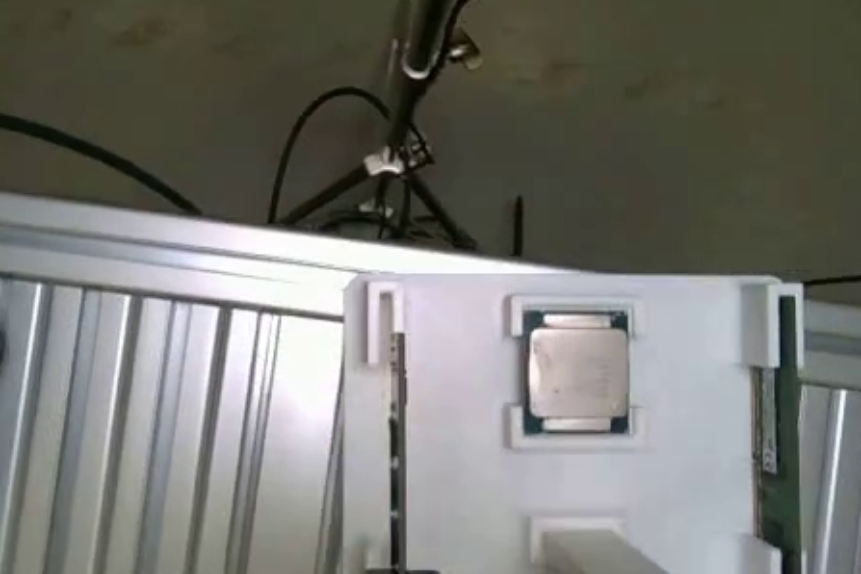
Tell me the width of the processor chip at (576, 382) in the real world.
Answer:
4.3 centimeters.
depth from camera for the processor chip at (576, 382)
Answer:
31.9 centimeters.
